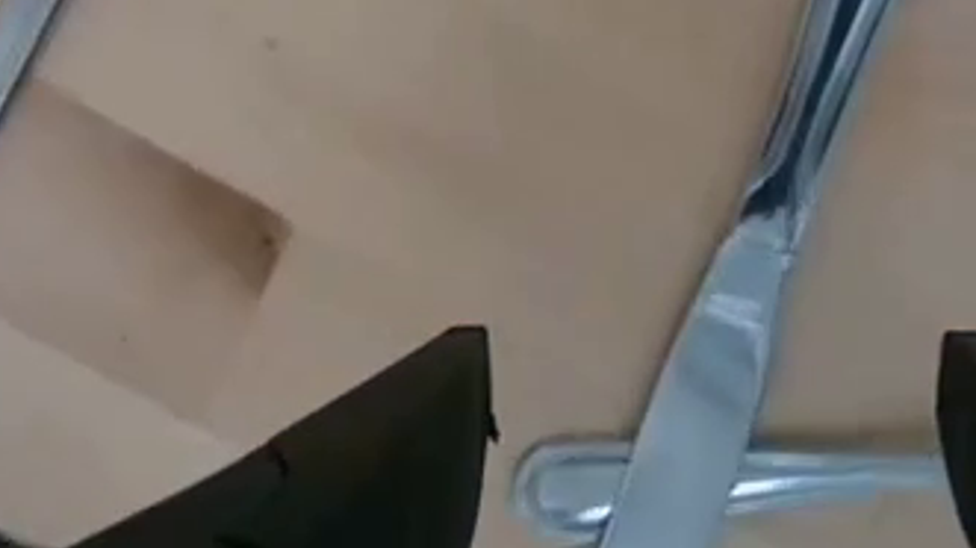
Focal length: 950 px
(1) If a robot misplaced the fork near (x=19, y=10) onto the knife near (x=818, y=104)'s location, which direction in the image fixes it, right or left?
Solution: Left
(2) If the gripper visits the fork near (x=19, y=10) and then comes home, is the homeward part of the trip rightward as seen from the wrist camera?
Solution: Yes
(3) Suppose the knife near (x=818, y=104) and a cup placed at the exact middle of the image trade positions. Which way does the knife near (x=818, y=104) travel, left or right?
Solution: Left
